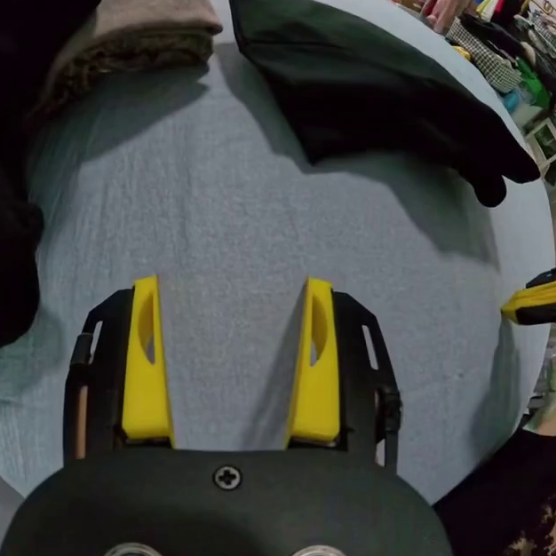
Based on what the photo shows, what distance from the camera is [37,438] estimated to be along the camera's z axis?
10.7 centimetres

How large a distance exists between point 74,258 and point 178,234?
8.5cm

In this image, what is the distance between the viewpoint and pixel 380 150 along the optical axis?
22.5 centimetres

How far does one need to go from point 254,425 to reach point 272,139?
0.743ft

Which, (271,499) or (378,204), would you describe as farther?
(378,204)

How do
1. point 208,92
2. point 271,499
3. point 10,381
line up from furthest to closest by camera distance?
1. point 208,92
2. point 10,381
3. point 271,499

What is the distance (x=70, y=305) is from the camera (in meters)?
0.14

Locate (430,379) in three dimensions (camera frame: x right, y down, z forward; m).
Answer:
(0.135, 0.084, 0.188)

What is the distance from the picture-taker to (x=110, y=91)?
184 millimetres

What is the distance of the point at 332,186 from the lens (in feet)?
0.66

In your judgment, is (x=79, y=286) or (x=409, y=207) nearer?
(x=79, y=286)

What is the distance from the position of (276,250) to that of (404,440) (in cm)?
19.0

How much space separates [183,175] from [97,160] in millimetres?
84

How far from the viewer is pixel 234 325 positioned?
6.42 inches

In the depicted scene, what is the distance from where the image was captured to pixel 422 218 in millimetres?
218

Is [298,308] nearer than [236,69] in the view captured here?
Yes

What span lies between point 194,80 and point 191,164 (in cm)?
12.0

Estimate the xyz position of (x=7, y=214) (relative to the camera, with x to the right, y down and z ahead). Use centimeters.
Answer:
(-12.5, -3.2, 6.9)

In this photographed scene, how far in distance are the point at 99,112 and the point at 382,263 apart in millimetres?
302

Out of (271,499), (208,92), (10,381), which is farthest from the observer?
(208,92)

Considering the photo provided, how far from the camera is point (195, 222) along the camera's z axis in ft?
0.56

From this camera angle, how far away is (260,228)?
7.13 inches

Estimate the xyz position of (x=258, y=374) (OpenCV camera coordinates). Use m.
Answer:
(-0.011, 0.064, 0.160)
